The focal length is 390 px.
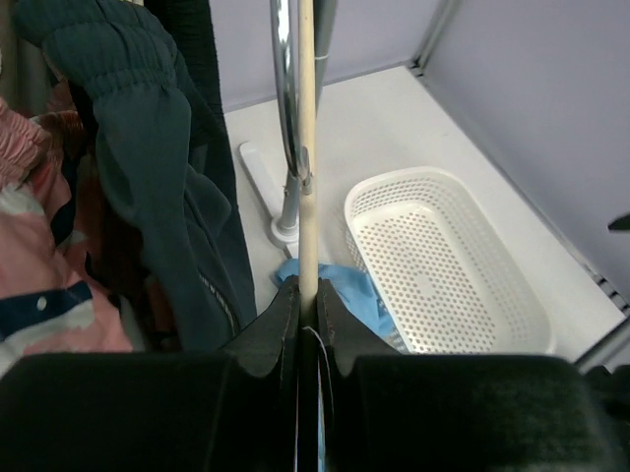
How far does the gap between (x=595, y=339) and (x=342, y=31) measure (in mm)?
739

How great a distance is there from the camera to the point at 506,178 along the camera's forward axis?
0.820 m

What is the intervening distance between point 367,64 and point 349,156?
0.927ft

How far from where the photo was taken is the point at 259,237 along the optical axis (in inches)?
24.81

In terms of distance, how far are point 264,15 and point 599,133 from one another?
2.076 ft

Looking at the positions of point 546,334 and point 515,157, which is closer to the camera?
point 546,334

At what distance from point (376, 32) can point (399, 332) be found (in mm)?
641

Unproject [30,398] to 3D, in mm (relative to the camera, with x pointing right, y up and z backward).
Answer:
(-24, -13, -31)

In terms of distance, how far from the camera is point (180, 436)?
36 mm

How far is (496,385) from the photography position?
0.105ft

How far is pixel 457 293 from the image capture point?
2.122 ft

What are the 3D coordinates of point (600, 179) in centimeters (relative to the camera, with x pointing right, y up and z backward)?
(53.8, 11.4, -71.7)

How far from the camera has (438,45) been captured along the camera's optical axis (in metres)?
0.911

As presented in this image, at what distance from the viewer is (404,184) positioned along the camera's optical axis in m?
0.665

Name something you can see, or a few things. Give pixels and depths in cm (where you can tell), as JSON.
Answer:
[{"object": "basket", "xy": [433, 177], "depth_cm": 66.6}, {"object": "hanger", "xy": [306, 197]}]

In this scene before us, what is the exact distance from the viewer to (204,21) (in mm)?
321

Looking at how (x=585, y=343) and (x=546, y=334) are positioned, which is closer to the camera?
(x=546, y=334)

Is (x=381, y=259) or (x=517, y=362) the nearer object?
(x=517, y=362)
